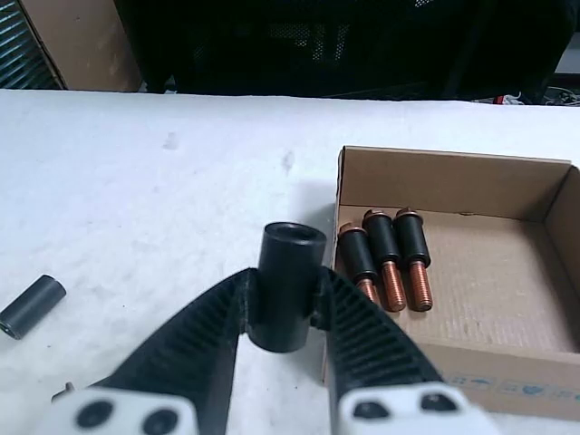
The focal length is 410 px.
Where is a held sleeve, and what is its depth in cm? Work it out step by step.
Position in the image: (290, 246)
Edge pixels: (274, 352), (294, 223)
Apparent size = √((294 − 274)² + (352 − 223)²) = 131 px
True size ≈ 4.2 cm
Depth = focal length × true size ÷ apparent size = 410 × 4.2 ÷ 131 = 13.1 cm
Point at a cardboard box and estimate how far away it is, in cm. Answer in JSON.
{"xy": [454, 181], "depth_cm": 27.8}
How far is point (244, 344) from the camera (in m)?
0.219
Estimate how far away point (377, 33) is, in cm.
54.9
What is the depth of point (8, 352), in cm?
21.4
